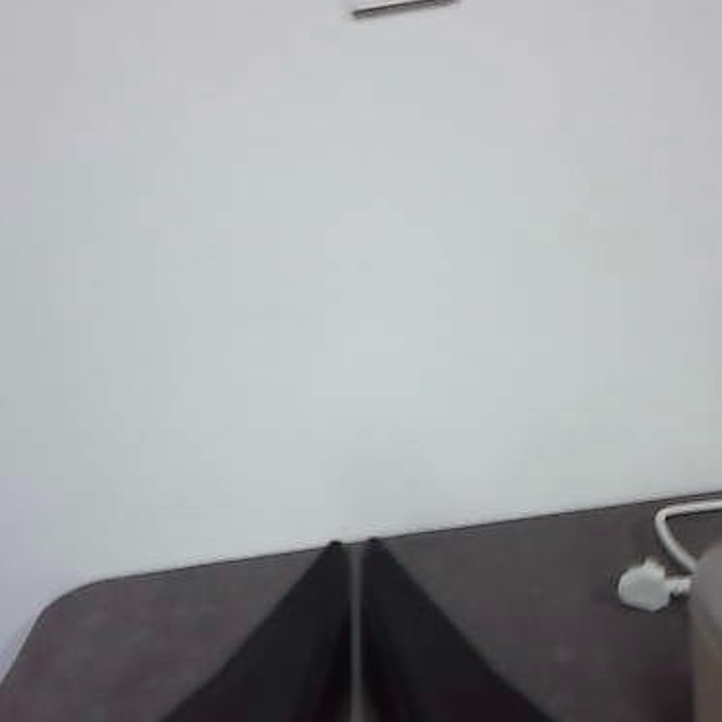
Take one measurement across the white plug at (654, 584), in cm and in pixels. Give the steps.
True size ≈ 3.7 cm
Edges: (642, 608), (663, 567)
Apparent size = √((663 − 642)² + (608 − 567)²) = 46 px
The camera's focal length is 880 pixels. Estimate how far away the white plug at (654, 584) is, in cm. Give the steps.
Depth = focal length × true size / apparent size = 880 × 3.7 / 46 = 70.8 cm
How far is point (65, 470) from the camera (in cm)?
79.6
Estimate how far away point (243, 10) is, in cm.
70.2
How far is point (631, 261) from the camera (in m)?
0.774
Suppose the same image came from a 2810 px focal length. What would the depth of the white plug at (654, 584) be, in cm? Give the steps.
Depth = focal length × true size / apparent size = 2810 × 3.7 / 46 = 226.0 cm
